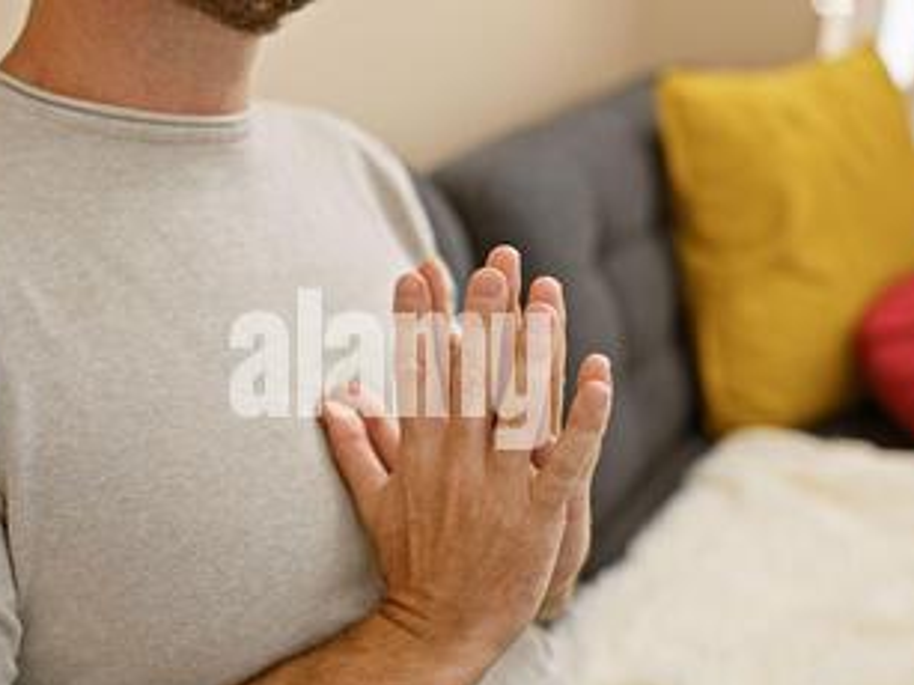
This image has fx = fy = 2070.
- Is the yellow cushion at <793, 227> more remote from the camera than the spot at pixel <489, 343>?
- yes
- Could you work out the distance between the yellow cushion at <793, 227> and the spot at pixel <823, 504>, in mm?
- approximately 398 mm
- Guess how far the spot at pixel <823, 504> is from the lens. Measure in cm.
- approximately 220.1 cm
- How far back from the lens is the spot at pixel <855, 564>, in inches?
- approximately 81.7 in
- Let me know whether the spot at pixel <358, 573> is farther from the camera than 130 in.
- no
